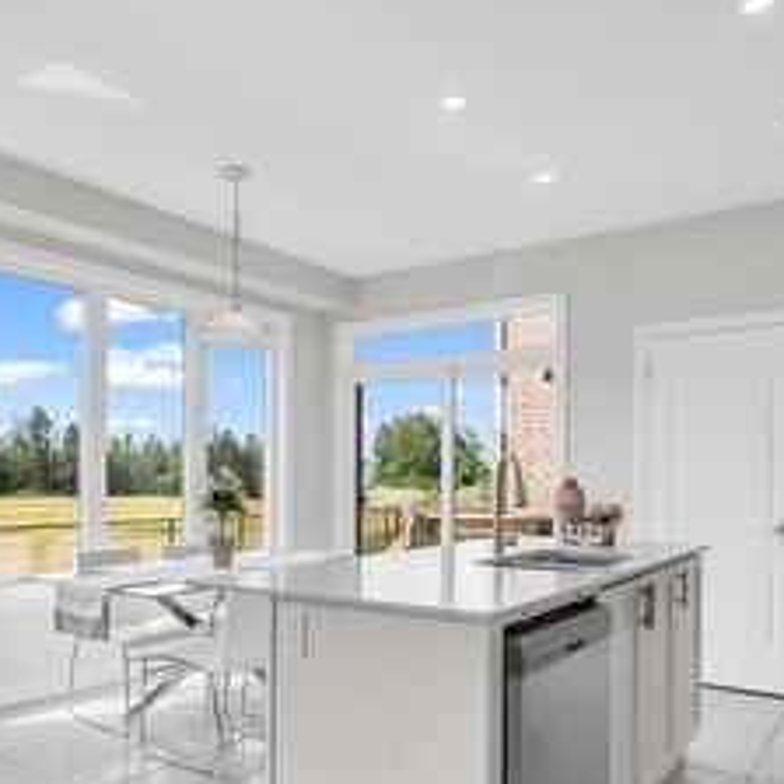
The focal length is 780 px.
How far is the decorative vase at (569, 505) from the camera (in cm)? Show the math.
Endpoints: (569, 476), (569, 535)
Real span ≈ 23.6 cm
Span in pixels = 535 - 476 = 59 px
Distance from the camera = focal length × real span / span in pixels = 780 × 23.6 / 59 = 312.0 cm
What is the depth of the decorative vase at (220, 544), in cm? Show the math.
Endpoints: (221, 514), (219, 569)
Real span ≈ 27.0 cm
Span in pixels = √((221 - 219)² + (569 - 514)²) = 55 px
Distance from the camera = focal length × real span / span in pixels = 780 × 27.0 / 55 = 382.9 cm
